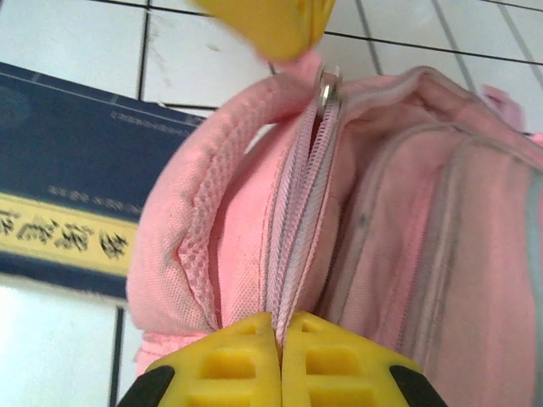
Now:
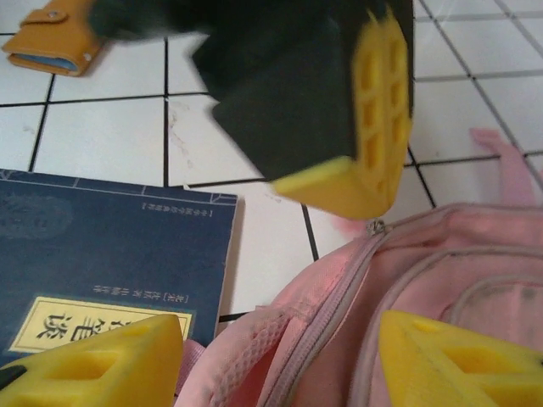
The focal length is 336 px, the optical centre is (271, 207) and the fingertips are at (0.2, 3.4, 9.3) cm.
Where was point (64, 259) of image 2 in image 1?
[15, 155]
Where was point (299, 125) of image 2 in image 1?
out of view
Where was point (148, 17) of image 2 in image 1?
out of view
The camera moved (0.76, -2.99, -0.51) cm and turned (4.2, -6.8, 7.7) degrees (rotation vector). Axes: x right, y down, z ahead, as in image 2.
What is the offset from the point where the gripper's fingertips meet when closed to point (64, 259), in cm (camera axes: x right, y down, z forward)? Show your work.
In image 1: (15, 155)
Lens distortion: small
With the camera's turn undone = (15, 155) rotated by (-4.2, 6.8, -7.7) degrees = (71, 212)
Shift in y = 212 - 259 = -47 px
Pixels from centre = 212 - 207 = 5 px
Depth = (focal length · move down - pixels from centre · move ahead) / shift = (336 · (-2.99) - 5 · (-0.51)) / (-47) = (-1004.64 - (-2.55)) / (-47) = -1002.09 / (-47) = 21.3 cm
Right of the camera ≈ -13.3 cm
Down from the camera ≈ 3.4 cm
Offset = (right, down, depth) - fingertips = (-13.3, 3.4, 21.3) - (0.2, 3.4, 9.3) = (-13.5, 0.0, 12.0) cm
Is that point where the fingertips would close? no
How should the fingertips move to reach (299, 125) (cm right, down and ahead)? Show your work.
In image 1: out of view, so can't triangulate
Depth ≈ 9.6 cm
Right of the camera = (x - centre x) · depth / focal length = (299 - 271) · 9.6 / 336 = 0.8 cm
Down from the camera = (y - centre y) · depth / focal length = (125 - 207) · 9.6 / 336 = -2.3 cm
Offset = (right, down, depth) - fingertips = (0.8, -2.3, 9.6) - (0.2, 3.4, 9.3) = (0.6, -5.7, 0.3) cm
Is that point where the fingertips would close? no
